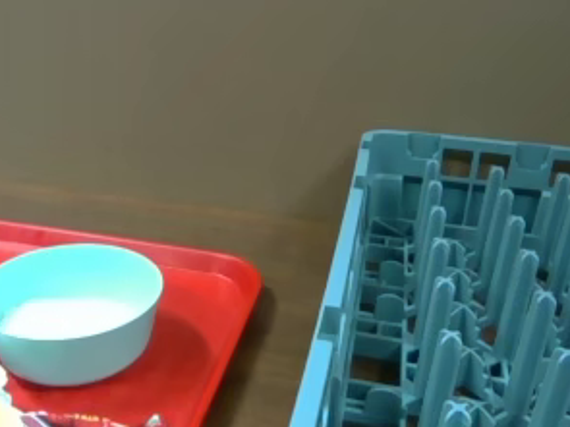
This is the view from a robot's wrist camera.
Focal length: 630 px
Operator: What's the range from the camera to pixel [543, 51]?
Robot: Maybe 55 centimetres.
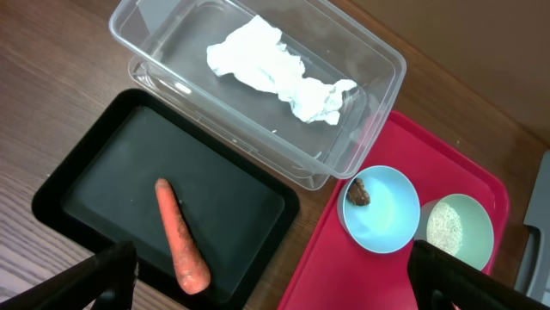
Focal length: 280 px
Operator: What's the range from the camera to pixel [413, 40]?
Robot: Maybe 49 centimetres.
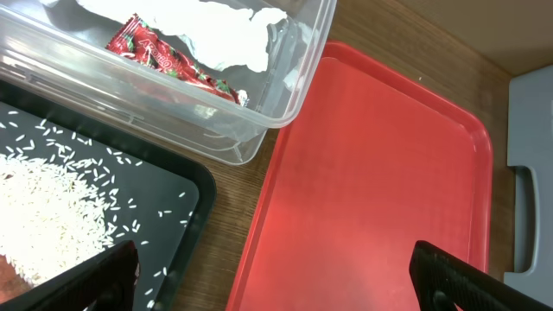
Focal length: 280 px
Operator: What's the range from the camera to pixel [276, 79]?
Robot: Maybe 30 centimetres.
